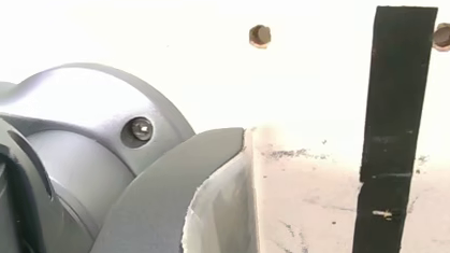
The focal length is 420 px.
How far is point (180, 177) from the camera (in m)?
0.093
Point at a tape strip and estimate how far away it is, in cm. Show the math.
Position in the image: (389, 160)
Opposite edges: (362, 152), (414, 160)
Size in the image = sqrt((414 - 362)**2 + (160 - 152)**2) = 53 px
Actual size ~ 2.0 cm
Depth = focal length * actual size / size in the image = 420 * 2.0 / 53 = 15.8 cm
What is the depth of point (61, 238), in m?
0.122
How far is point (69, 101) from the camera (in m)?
0.165
